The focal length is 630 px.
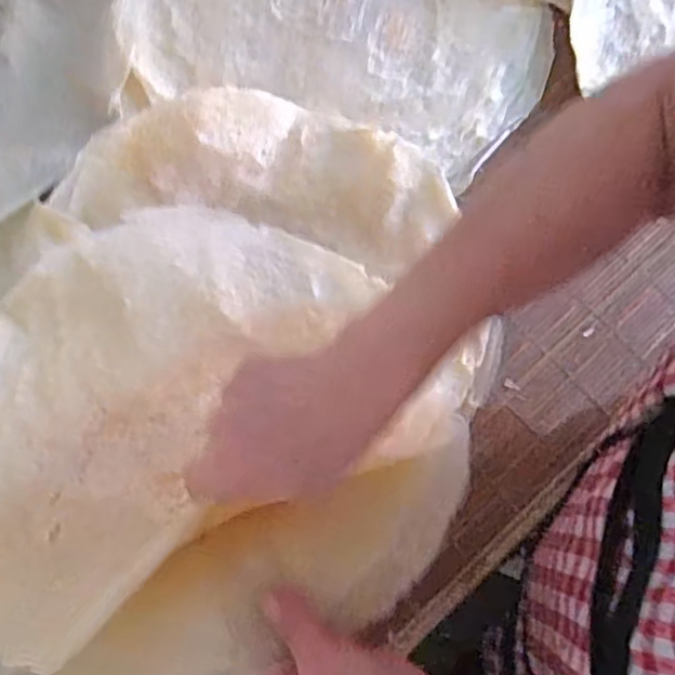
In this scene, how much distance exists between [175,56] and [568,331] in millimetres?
413

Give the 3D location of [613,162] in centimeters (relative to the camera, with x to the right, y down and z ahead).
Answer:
(12.9, -8.0, 31.1)

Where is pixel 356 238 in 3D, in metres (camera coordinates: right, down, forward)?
(0.014, -0.075, 0.514)

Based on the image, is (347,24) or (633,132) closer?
(633,132)

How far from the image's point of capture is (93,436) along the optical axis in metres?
0.45

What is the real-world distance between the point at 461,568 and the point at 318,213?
294mm

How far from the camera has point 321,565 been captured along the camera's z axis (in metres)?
0.35

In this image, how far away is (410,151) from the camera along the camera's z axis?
521 millimetres

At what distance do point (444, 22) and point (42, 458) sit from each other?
19.41 inches

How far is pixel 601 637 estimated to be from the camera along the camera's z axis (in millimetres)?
284

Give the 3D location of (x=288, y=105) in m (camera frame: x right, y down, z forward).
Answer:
(-0.042, -0.189, 0.551)

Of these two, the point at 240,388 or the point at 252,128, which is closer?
the point at 240,388

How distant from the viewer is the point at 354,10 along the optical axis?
60.0 cm

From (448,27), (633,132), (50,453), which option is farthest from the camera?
(448,27)

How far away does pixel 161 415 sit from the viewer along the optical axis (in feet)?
1.51

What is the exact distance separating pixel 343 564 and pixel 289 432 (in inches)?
4.02

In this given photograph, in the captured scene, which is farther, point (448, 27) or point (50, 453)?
point (448, 27)

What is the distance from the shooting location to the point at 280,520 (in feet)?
1.19

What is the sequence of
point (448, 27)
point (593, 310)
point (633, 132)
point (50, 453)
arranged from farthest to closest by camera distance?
1. point (448, 27)
2. point (593, 310)
3. point (50, 453)
4. point (633, 132)

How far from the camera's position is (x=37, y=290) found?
1.588ft

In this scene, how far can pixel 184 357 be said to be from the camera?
476mm

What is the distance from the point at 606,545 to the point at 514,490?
0.14 m

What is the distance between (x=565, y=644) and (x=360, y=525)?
4.91 inches
